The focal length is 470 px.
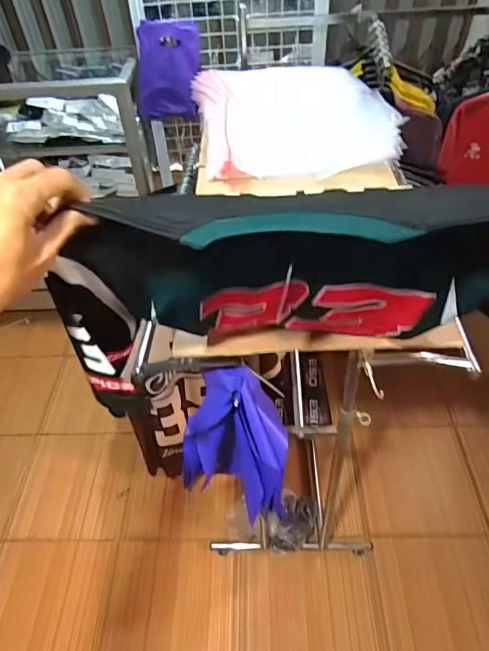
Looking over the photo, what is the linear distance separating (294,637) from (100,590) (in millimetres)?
584

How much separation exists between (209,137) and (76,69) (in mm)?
1808

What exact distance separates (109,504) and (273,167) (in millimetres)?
1227

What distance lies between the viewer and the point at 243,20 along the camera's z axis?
1426 mm

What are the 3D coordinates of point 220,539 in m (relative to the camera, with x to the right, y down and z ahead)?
(-0.077, 0.672, 1.462)

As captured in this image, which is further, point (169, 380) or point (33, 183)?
point (169, 380)

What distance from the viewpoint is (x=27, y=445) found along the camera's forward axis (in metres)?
1.75

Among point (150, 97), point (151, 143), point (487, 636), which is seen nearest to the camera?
point (487, 636)

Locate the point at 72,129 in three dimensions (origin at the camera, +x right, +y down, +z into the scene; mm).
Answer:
(-597, -681, 1621)

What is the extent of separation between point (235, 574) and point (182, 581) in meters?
0.16

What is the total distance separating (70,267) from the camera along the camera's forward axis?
42.9 centimetres

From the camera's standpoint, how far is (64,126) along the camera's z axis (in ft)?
5.28

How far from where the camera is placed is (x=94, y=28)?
2.37 meters

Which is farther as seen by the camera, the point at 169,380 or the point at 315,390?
the point at 315,390

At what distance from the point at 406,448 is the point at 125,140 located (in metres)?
1.44

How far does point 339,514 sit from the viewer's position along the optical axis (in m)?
1.51

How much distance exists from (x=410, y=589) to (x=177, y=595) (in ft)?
2.24

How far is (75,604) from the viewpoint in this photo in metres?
1.37

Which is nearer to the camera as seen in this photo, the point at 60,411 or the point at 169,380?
the point at 169,380

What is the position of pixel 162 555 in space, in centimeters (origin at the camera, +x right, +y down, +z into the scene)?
(-25.5, 71.7, 145.6)

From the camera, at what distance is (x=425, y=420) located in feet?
5.81

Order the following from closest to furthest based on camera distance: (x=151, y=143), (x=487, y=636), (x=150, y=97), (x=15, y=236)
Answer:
(x=15, y=236), (x=487, y=636), (x=150, y=97), (x=151, y=143)

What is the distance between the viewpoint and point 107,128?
1.60m
